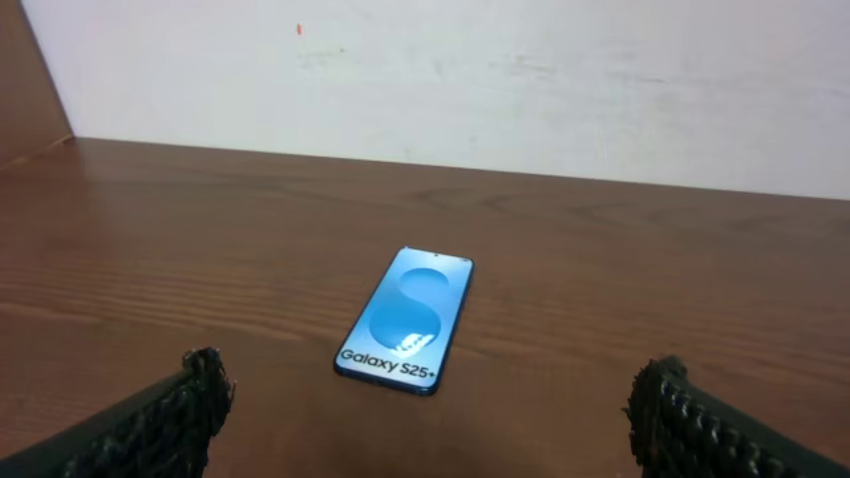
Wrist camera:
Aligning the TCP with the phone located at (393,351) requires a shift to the left.
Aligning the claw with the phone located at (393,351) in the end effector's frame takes 1.0 in to the left and 5.3 in down.
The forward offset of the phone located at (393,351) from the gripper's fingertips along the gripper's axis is 6.7 in.
